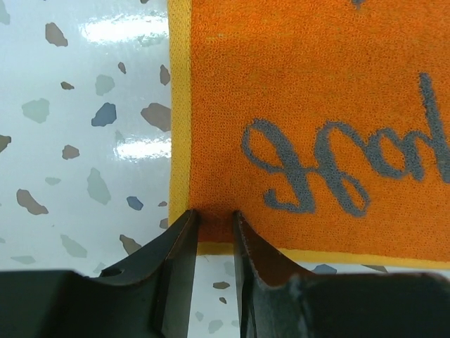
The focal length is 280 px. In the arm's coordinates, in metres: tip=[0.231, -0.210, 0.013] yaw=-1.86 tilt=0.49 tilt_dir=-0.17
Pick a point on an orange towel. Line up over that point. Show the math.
Orange towel: pixel (311, 107)
Spot straight below the gripper: (214, 216)
Gap right in the image ≈ 0.045 m
Gap up in the image ≈ 0.059 m
Image right, in the arm's axes = (cos(yaw), sin(yaw)) = (cos(-1.86), sin(-1.86)) = (-0.285, -0.958)
Image up, in the arm's axes = (-sin(yaw), cos(yaw)) = (0.958, -0.285)
Move = gap right × image right + gap up × image up = 0.045 × (-0.285, -0.958) + 0.059 × (0.958, -0.285) = (0.044, -0.060) m
Goal = tip + move = (0.231, -0.210) + (0.044, -0.060) = (0.275, -0.270) m
Distance to move = √(0.044² + (-0.060)²) = 0.074 m
Lined up before moving (within 0.02 m)? 0.074 ≥ 0.02, so no
